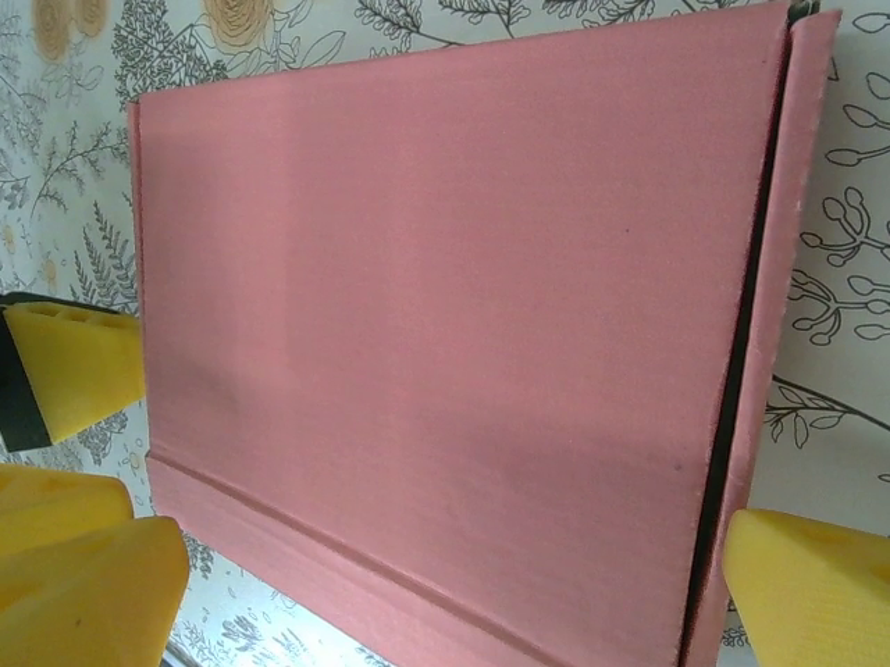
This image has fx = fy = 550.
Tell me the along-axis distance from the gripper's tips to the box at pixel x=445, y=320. 0.04 m
